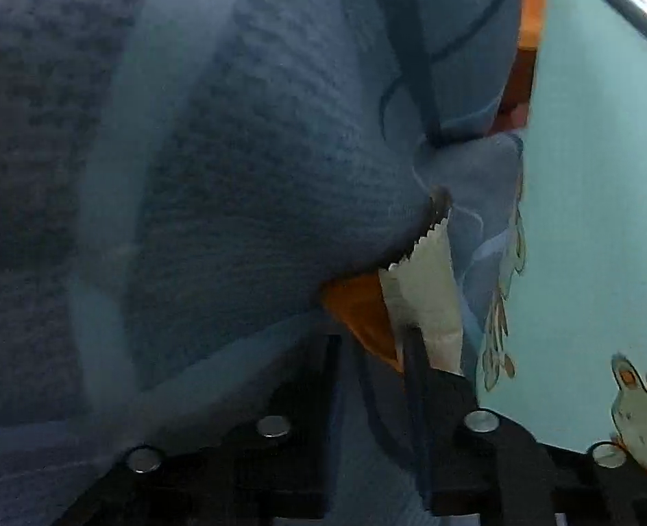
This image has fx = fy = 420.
camera-to-spot at pixel (458, 459) distance (inches) ... 2.6
the spot at pixel (527, 494) depth (from camera) (inches) ... 2.0
camera range to the spot at pixel (120, 508) (inches) ... 2.1
the spot at pixel (441, 427)–the spot at pixel (458, 459) distance (inches) ... 0.3
the spot at pixel (513, 509) camera distance (inches) ... 1.9
distance from camera to the spot at pixel (275, 474) (inches) ... 2.5
the spot at pixel (441, 427) depth from viewpoint (inches) ... 2.9
